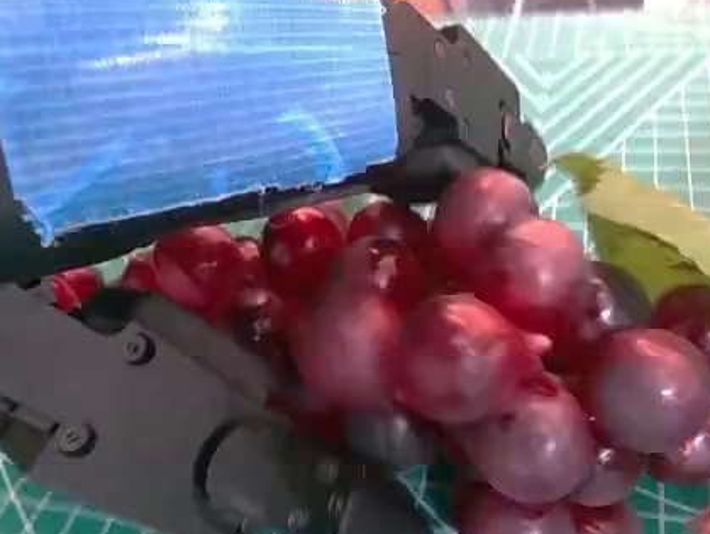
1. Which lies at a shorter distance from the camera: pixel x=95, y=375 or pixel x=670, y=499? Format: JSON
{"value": "pixel x=95, y=375"}
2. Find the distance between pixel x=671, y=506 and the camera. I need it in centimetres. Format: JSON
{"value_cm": 12.1}
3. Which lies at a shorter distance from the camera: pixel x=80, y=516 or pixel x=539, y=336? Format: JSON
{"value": "pixel x=539, y=336"}
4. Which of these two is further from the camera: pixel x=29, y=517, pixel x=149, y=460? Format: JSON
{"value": "pixel x=29, y=517"}
